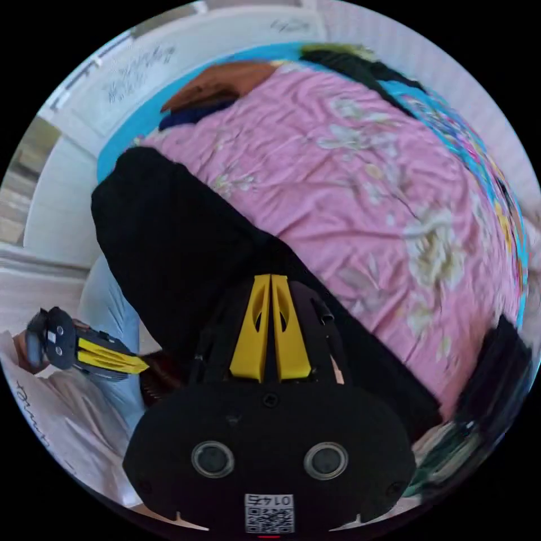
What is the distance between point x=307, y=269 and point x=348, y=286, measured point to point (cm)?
~6.4 centimeters
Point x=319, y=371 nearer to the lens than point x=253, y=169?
yes
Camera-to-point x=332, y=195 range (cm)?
~21.9 centimeters
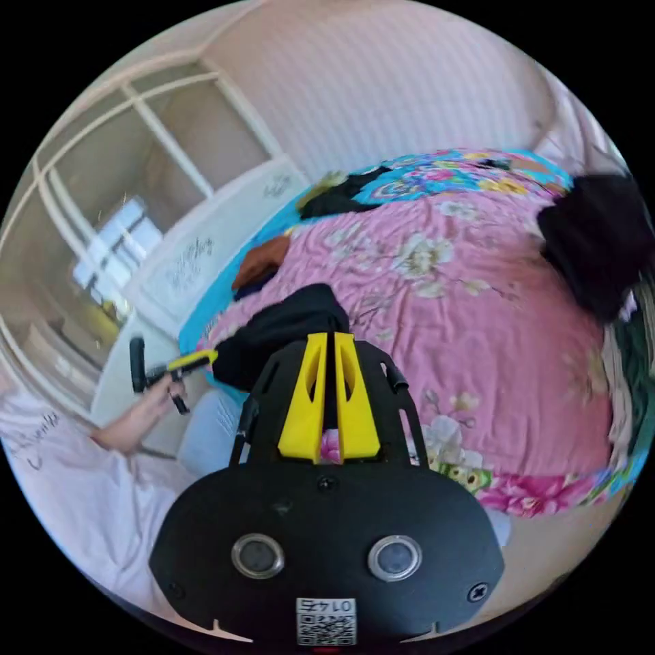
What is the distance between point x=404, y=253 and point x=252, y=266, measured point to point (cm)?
~63.3 centimeters
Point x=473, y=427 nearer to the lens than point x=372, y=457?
no
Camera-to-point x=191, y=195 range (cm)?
~107.8 centimeters
